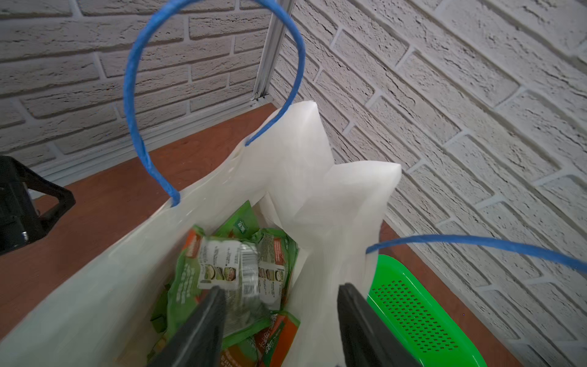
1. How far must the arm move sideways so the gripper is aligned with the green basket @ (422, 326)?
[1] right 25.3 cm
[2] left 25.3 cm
1
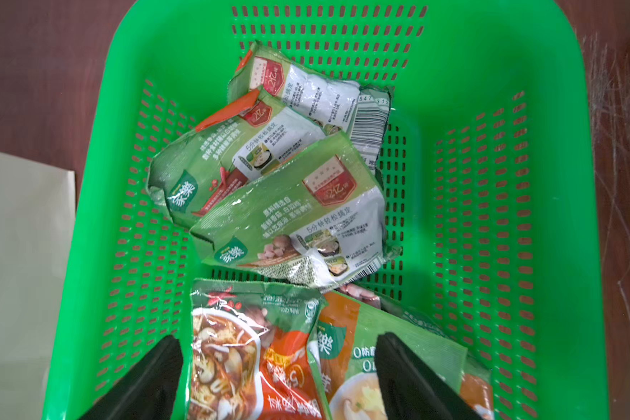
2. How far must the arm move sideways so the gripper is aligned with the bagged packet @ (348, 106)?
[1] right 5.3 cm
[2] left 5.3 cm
1
